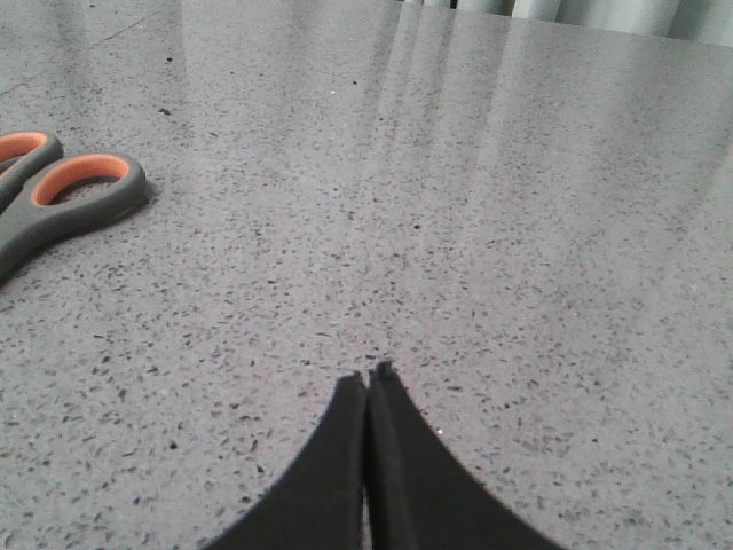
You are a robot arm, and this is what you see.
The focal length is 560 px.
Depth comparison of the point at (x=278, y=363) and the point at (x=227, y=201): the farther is the point at (x=227, y=201).
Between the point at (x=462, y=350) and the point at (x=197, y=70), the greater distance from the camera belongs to the point at (x=197, y=70).
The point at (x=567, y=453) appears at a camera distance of 162 millimetres.
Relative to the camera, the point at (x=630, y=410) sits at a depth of 176 millimetres.
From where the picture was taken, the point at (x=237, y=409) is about 162 millimetres away.
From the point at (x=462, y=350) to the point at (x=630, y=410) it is 54 millimetres.
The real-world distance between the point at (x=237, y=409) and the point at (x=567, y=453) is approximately 95 millimetres.
